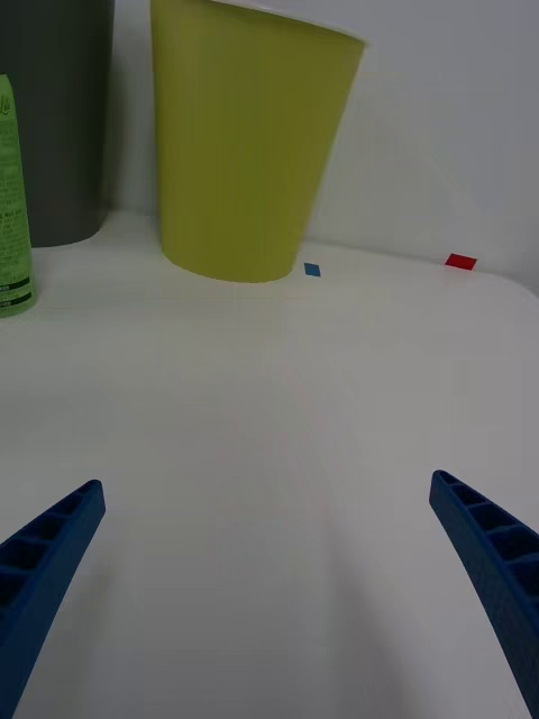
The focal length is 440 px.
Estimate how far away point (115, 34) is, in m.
0.47
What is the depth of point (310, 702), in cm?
16.7
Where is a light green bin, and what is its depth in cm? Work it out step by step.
Pixel: (253, 136)
Opposite edges: (187, 270), (261, 9)
Span in pixels = sqrt((261 - 187)^2 + (270 - 9)^2) = 271 px
True span: about 23.2 cm
Depth = focal length * true span / span in pixels = 440 * 23.2 / 271 = 37.7 cm
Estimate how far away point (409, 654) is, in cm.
18.8
